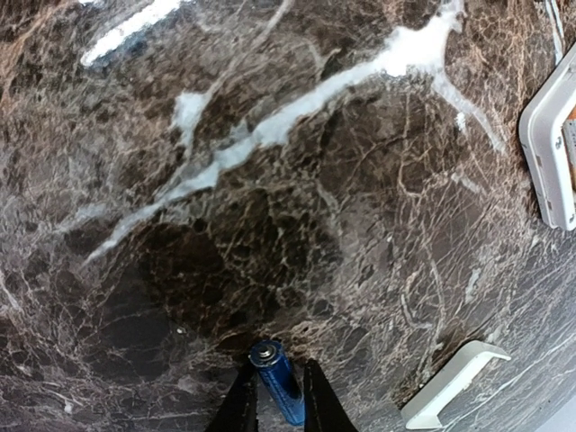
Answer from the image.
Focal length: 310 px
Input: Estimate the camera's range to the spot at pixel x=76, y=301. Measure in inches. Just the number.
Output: 2.9
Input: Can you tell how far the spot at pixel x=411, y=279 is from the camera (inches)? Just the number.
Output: 3.5
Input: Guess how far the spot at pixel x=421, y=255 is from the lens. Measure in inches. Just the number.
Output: 3.4
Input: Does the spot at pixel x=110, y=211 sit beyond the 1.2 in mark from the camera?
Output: yep
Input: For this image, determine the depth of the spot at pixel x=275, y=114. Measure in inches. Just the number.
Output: 2.5
